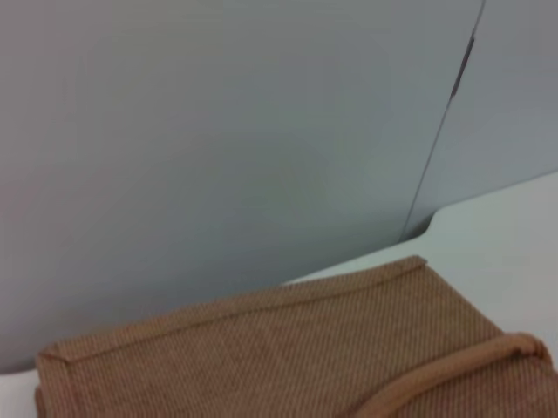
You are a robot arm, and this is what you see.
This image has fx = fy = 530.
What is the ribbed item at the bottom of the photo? It looks like a piece of ribbed fabric with stitched edges, though it isn't clear what it's part of.
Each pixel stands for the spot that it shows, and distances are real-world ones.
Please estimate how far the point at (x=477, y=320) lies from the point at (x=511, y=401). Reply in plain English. Between the point at (x=477, y=320) and the point at (x=511, y=401), the distance is 2.3 inches.
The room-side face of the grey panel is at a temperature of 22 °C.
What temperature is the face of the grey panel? 22 °C
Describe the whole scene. A brown, ribbed fabric item lies on a white surface, with a rounded strip or fold across its lower right. Behind it is a plain pale grey panel with a thin dark line running down its right side. The picture is a little blurry.
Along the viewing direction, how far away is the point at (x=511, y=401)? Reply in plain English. The range from the camera to the point at (x=511, y=401) is 11.2 inches.
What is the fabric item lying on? The fabric item is lying on a white surface.
